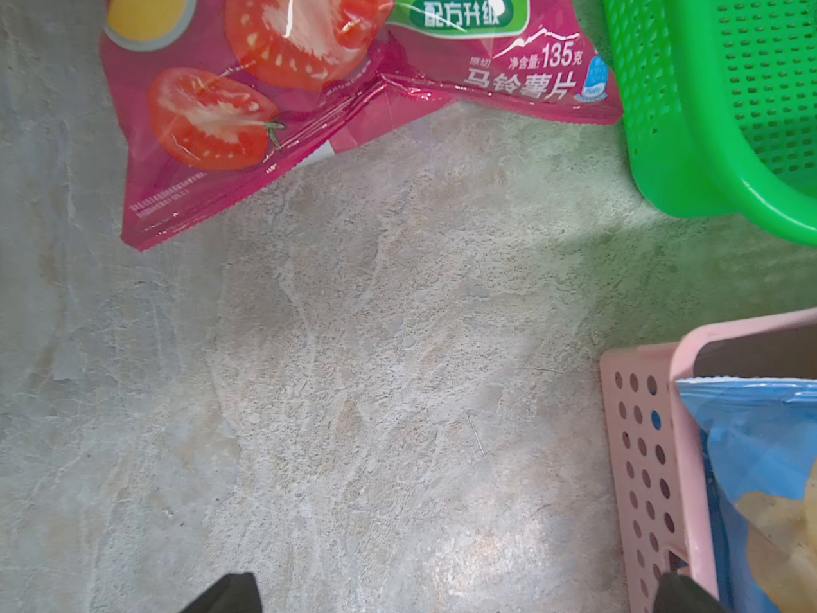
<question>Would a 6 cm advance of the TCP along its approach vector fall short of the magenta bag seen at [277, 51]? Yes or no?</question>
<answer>Yes</answer>
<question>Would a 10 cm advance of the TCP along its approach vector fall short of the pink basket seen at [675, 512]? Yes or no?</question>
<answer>No</answer>
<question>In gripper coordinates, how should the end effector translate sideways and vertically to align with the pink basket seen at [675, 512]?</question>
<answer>89 mm to the right; 51 mm down</answer>
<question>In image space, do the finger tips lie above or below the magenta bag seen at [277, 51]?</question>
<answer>Below</answer>
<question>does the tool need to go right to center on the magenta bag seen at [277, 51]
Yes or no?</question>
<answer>No</answer>
